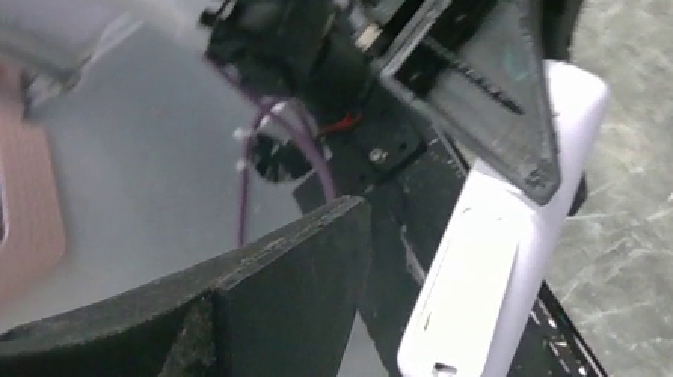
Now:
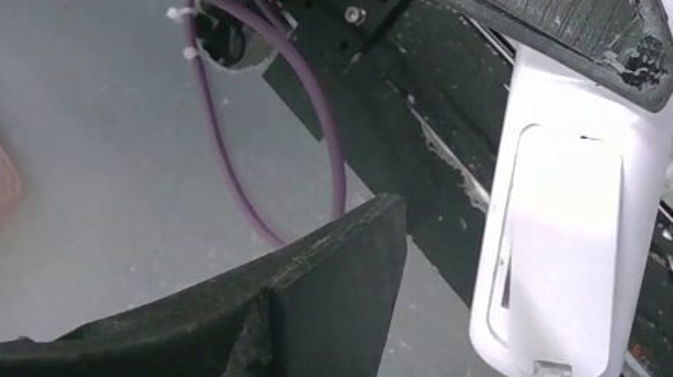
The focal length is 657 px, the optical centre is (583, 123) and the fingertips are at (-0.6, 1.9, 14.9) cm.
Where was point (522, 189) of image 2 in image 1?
[454, 247]
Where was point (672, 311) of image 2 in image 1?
out of view
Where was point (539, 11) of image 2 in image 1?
[486, 135]
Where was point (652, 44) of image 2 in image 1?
[545, 164]
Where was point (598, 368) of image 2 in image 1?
[475, 373]
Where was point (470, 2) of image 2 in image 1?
[447, 124]
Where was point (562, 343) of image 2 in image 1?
[454, 352]
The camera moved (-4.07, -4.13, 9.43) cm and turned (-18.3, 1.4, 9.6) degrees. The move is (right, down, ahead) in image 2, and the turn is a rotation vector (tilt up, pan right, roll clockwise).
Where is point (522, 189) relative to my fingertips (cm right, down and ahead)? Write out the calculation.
In image 1: (454, 247)
Lens distortion: small
Without the rotation = (454, 247) rotated by (18.3, -1.4, -9.6) degrees = (444, 57)
Parallax in y = 57 − 189 = -132 px
Pixels from centre = 57 − 123 = -66 px
Depth = (focal length × move down − pixels from centre × move ahead) / parallax = (657 × (-4.13) − (-66) × 9.43) / (-132) = (-2713.41 − (-622.38)) / (-132) = -2091.03 / (-132) = 15.8 cm
Right of the camera = (x − centre x) × depth / focal length = (522 − 583) × 15.8 / 657 = -1.5 cm
Down from the camera = (y − centre y) × depth / focal length = (189 − 123) × 15.8 / 657 = 1.6 cm
Offset = (right, down, depth) − fingertips = (-1.5, 1.6, 15.8) − (-0.6, 1.9, 14.9) = (-0.9, -0.3, 0.9) cm
If I closed now, would that point be between the fingertips? maybe
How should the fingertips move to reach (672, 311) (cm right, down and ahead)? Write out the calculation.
In image 1: out of view, so can't triangulate
Estimated depth ≈ 35.0 cm
Right of the camera = (x − centre x) × depth / focal length = (672 − 583) × 35.0 / 657 = 4.7 cm
Down from the camera = (y − centre y) × depth / focal length = (311 − 123) × 35.0 / 657 = 10.0 cm
Offset = (right, down, depth) − fingertips = (4.7, 10.0, 35.0) − (-0.6, 1.9, 14.9) = (5.3, 8.1, 20.1) cm
If I closed now, would that point be between the fingertips? no
